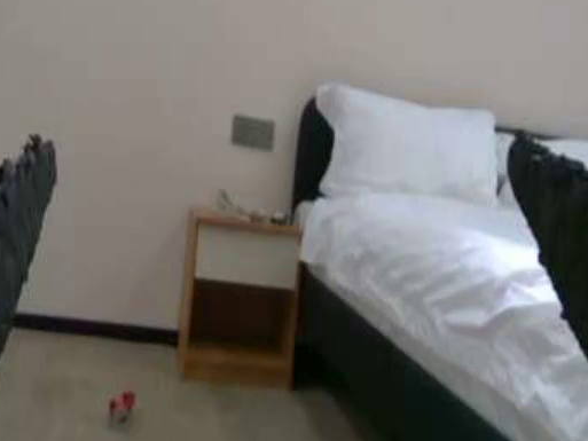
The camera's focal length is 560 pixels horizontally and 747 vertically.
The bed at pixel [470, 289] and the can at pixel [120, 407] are 3 ft apart.
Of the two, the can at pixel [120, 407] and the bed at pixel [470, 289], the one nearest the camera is the bed.
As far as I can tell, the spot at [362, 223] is 5 ft from the camera.
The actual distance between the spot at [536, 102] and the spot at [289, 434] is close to 5 ft.
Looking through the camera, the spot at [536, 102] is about 8 ft away.
